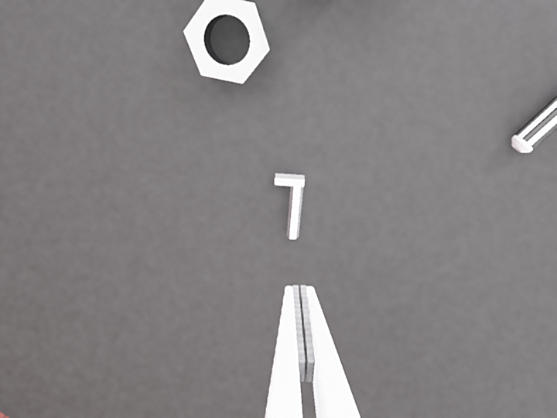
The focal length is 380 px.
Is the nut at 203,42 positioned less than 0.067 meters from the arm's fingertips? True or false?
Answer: false
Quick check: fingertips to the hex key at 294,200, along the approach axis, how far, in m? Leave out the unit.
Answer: 0.11
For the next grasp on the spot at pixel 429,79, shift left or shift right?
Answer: right
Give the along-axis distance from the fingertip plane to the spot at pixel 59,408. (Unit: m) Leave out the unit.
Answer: 0.12
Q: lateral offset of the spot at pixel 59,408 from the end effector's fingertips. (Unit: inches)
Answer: 8 to the left
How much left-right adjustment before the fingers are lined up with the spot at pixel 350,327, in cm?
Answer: 5 to the right
